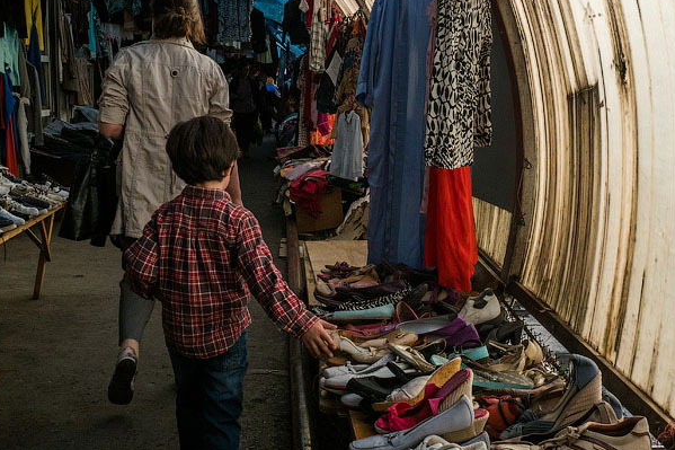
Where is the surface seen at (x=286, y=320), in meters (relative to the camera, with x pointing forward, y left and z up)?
(2.85, 0.18, -0.35)

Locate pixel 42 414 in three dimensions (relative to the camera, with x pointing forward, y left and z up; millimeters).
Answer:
(4494, 1683, -1080)

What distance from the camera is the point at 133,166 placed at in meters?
4.18

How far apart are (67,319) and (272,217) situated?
5.21 metres

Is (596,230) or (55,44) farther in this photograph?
(55,44)

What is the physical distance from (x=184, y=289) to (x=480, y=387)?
130cm

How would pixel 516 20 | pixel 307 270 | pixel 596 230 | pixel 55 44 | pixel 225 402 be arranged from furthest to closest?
1. pixel 55 44
2. pixel 307 270
3. pixel 516 20
4. pixel 596 230
5. pixel 225 402

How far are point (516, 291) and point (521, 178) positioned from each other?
0.72 meters

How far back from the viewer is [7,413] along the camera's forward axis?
449 cm

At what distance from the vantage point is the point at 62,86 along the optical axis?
1183 centimetres

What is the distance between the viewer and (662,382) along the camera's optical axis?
3.06 meters

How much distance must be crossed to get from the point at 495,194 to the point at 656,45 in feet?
8.07

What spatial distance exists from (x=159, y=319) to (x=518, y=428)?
4010 mm

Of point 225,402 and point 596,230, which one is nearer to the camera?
point 225,402

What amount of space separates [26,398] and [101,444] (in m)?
0.83

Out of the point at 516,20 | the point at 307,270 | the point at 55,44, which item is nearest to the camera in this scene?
the point at 516,20

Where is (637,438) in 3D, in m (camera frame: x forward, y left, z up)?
(2.25, -0.88, -0.62)

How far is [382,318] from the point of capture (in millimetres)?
4304

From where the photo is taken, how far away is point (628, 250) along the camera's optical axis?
3513 mm

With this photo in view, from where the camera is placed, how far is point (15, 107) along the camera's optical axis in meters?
9.68

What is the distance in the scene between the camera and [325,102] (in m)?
8.74

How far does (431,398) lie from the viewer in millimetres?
2794

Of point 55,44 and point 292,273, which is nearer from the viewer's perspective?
point 292,273
